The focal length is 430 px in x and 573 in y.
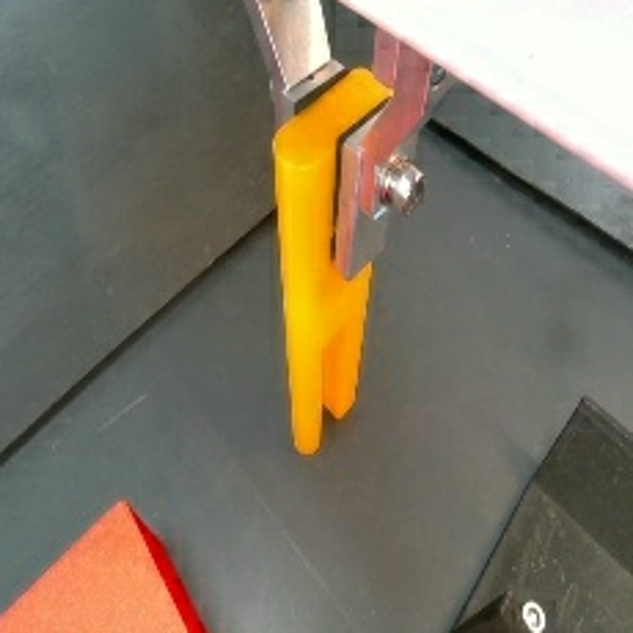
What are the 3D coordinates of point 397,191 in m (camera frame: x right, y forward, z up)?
(0.021, 0.112, 0.024)

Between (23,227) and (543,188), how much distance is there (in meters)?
0.334

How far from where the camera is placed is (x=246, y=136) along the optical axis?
295mm

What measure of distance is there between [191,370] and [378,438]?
11.5cm

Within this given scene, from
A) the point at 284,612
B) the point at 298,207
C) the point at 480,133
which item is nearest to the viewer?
the point at 298,207

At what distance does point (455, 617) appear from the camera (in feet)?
0.655

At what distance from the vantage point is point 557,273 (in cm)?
29.0

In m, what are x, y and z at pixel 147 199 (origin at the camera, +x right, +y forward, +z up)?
(-0.105, 0.263, 0.054)

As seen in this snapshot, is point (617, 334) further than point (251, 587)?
Yes

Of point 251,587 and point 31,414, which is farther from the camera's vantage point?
point 31,414

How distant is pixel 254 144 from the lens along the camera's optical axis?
0.980 ft

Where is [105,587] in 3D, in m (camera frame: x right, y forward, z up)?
(-0.080, 0.160, -0.077)

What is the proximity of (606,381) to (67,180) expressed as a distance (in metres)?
0.323

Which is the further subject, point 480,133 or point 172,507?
point 480,133

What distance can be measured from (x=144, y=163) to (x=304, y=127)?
16.9 cm

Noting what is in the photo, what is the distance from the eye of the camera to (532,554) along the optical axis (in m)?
0.205

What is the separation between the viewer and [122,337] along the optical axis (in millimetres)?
259

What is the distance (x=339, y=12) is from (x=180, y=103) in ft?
0.459

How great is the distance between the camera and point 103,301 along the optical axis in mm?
252

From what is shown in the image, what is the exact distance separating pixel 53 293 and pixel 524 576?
0.879 ft

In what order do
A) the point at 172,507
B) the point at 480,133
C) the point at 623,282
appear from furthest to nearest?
the point at 480,133 → the point at 623,282 → the point at 172,507

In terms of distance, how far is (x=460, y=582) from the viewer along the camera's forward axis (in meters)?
0.207

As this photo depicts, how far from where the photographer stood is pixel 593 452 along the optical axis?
20.5 centimetres
